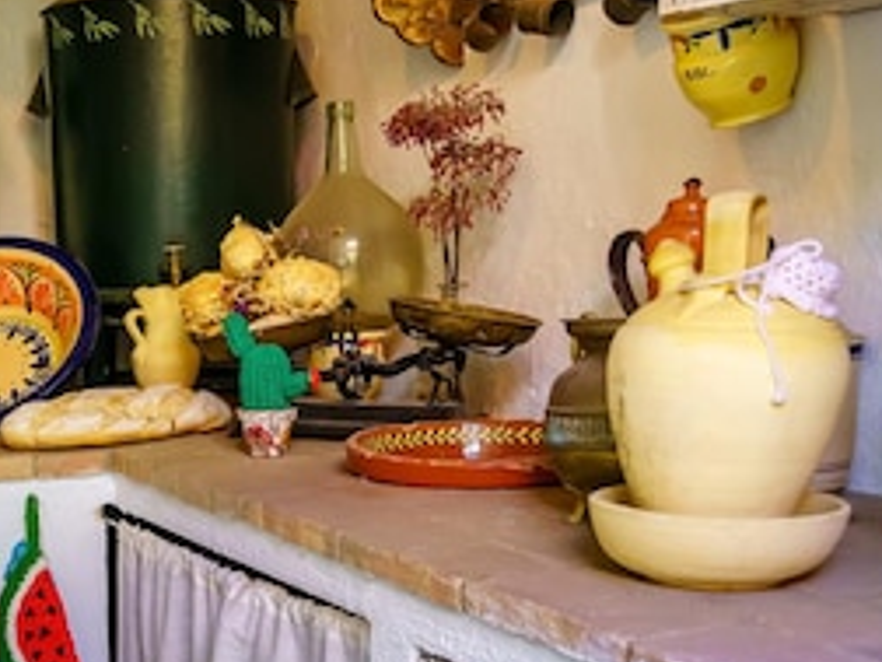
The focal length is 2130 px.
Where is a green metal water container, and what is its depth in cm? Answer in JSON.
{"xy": [169, 96], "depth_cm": 319.8}
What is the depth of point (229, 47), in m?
3.206
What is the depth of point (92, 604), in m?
2.866
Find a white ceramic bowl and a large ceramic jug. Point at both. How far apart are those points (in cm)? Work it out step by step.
White ceramic bowl: at (715, 541), depth: about 190.3 cm
Large ceramic jug: at (729, 373), depth: about 188.4 cm
Gap across the image: about 14.9 cm
Depth gap = 190.3 - 188.4 = 1.9 cm
Total distance = sqrt(gap across the image^2 + depth gap^2) = sqrt(14.9^2 + 1.9^2) = 15.0 cm
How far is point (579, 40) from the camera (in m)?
2.701
